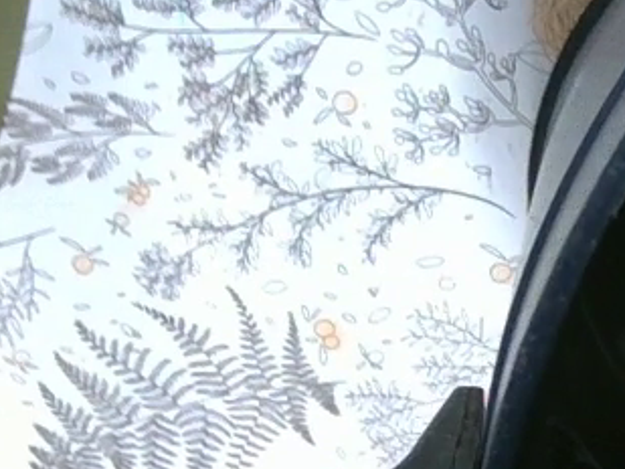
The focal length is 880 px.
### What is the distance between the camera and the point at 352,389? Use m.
approx. 0.375 m

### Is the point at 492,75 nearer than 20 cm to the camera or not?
no

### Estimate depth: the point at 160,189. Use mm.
approx. 378 mm

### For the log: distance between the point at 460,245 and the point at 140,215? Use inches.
approx. 5.2 in

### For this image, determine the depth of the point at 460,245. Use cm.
approx. 34.6 cm

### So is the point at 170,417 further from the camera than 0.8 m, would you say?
no

